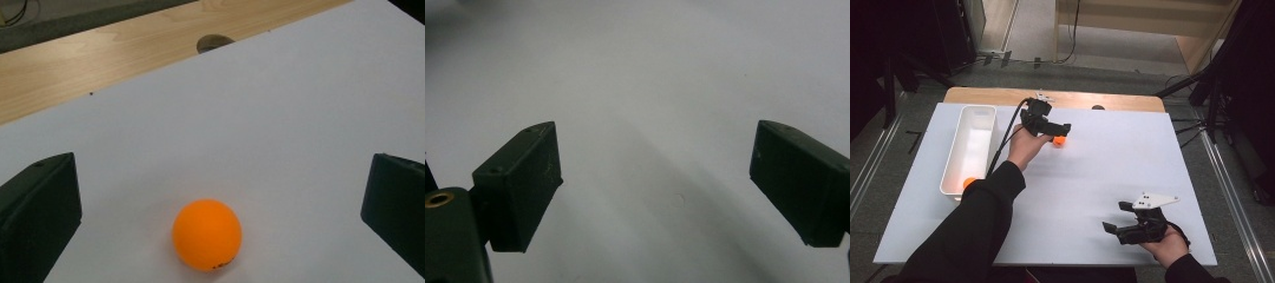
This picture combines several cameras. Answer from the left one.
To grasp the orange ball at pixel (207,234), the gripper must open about 3.9 centimeters.
